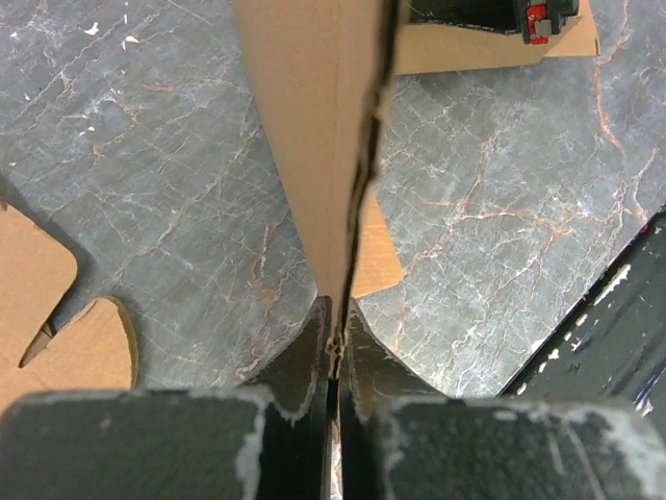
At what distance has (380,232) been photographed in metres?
0.287

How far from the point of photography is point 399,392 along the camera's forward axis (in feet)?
0.244

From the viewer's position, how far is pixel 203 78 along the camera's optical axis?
0.996ft

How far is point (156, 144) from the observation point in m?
0.283

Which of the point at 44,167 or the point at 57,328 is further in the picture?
the point at 44,167

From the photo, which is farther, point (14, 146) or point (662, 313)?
point (662, 313)

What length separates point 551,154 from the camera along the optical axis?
0.333 m

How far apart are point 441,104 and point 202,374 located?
24.6 cm

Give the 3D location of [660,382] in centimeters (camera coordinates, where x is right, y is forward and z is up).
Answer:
(21.5, 28.8, -8.7)

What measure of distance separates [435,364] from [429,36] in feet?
0.690

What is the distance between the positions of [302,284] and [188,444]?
0.786ft

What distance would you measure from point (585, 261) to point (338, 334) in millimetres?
266

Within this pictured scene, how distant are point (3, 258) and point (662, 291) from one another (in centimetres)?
41.0

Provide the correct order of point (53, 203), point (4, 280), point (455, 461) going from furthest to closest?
1. point (53, 203)
2. point (4, 280)
3. point (455, 461)

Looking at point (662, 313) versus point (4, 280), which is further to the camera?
point (662, 313)

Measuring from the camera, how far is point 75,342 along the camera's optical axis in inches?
8.80

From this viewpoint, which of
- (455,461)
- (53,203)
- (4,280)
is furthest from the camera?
(53,203)

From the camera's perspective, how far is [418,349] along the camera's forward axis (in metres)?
0.271

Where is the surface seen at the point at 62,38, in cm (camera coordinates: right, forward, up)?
(-17.6, 29.5, 13.8)

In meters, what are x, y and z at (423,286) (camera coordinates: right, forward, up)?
(0.057, 0.283, -0.023)

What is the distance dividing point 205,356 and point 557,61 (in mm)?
352

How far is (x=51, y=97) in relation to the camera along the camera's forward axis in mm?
282

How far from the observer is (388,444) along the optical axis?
0.032m
